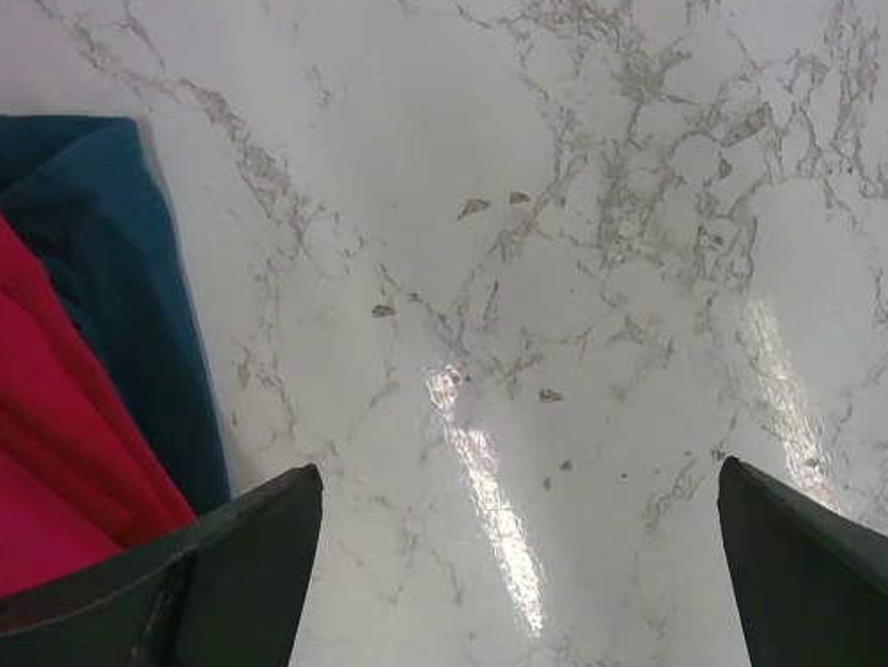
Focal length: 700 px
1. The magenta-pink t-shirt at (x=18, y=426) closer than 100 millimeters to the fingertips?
No.
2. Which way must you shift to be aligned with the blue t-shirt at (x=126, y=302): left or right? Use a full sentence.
In the photo, the blue t-shirt at (x=126, y=302) is found to the left of the gripper.
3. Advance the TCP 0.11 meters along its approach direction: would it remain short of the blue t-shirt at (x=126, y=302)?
Yes.
